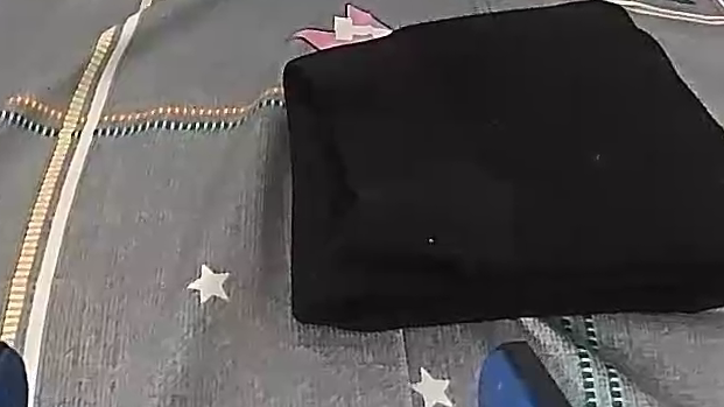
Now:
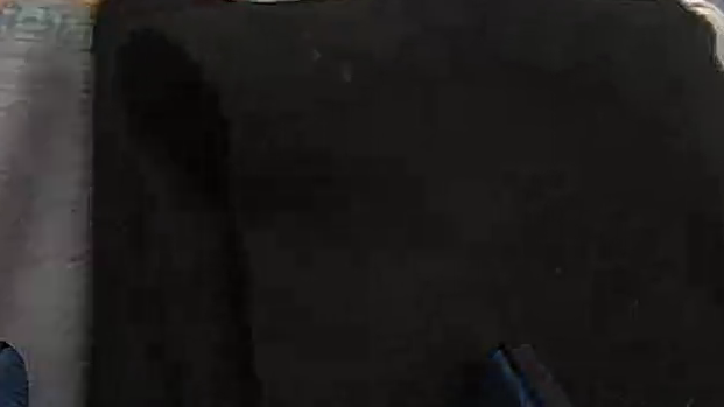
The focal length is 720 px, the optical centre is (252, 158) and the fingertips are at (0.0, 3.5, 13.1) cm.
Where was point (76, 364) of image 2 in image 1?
[288, 211]
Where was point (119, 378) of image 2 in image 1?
[298, 203]
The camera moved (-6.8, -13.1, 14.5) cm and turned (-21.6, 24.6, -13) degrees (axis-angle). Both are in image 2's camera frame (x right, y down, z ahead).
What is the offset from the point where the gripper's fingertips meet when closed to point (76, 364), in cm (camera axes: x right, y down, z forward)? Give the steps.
Match in image 1: (288, 211)
Lens distortion: small
Corrected for the turn = (288, 211) rotated by (21.6, -24.6, 13) degrees = (-23, -108)
Parallax in y = -108 - 364 = -472 px
Pixels from centre = -108 - 158 = -266 px
Depth = (focal length * move down - pixels from centre * move ahead) / parallax = (720 * (-13.1) - (-266) * 14.5) / (-472) = (-9432 - (-3857)) / (-472) = -5575 / (-472) = 11.8 cm
Right of the camera: about -3.0 cm
Down from the camera: about 3.6 cm
Offset = (right, down, depth) - fingertips = (-3.0, 3.6, 11.8) - (0.0, 3.5, 13.1) = (-3.0, 0.1, -1.3) cm
Between the fingers? maybe
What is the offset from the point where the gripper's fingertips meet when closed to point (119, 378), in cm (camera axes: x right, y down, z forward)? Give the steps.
Match in image 1: (298, 203)
Lens distortion: small
Corrected for the turn = (298, 203) rotated by (21.6, -24.6, 13) degrees = (-9, -114)
Parallax in y = -114 - 378 = -492 px
Pixels from centre = -114 - 158 = -272 px
Depth = (focal length * move down - pixels from centre * move ahead) / parallax = (720 * (-13.1) - (-272) * 14.5) / (-492) = (-9432 - (-3944)) / (-492) = -5488 / (-492) = 11.2 cm
Right of the camera: about -2.2 cm
Down from the camera: about 3.6 cm
Offset = (right, down, depth) - fingertips = (-2.2, 3.6, 11.2) - (0.0, 3.5, 13.1) = (-2.2, 0.1, -1.9) cm
Between the fingers? maybe
